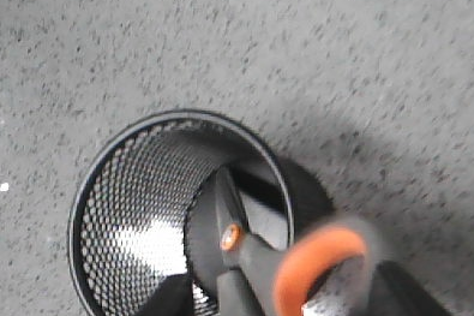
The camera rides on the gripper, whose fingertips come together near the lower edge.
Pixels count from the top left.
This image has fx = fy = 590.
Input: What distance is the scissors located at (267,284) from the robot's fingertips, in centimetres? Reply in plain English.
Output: That's about 4.1cm.
